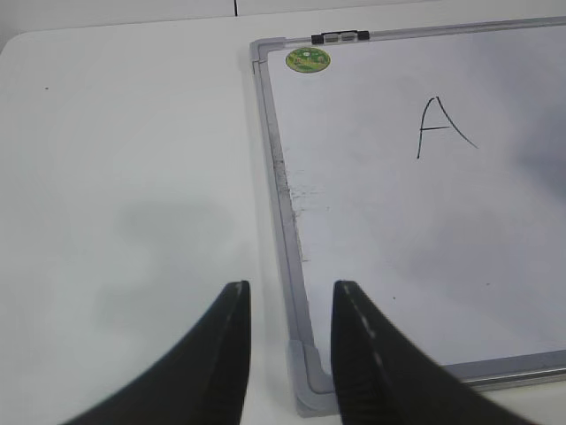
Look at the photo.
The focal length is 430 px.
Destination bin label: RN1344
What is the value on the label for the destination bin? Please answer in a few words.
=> RN1344
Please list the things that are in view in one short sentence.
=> A grey-framed whiteboard with a green label and a handwritten letter A, a white surface beneath it, and two dark gripper fingers are in view.
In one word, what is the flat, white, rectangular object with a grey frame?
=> Whiteboard
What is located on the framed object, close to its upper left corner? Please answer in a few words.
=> A green oval sticker
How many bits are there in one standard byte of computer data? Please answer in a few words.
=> Eight bits
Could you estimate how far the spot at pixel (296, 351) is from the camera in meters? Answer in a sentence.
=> The picture puts the spot at pixel (296, 351) at a depth of 0.313 m.
